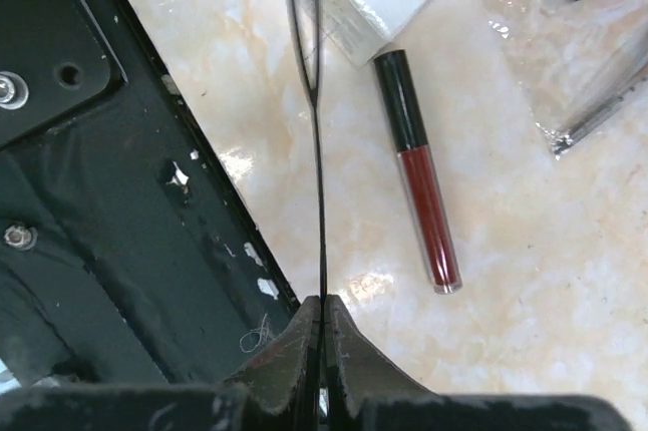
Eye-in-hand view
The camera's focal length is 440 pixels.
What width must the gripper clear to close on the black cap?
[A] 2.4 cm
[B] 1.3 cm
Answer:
B
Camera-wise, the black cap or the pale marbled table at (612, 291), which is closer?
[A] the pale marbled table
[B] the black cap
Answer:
B
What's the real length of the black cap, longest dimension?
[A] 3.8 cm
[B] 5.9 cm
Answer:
A
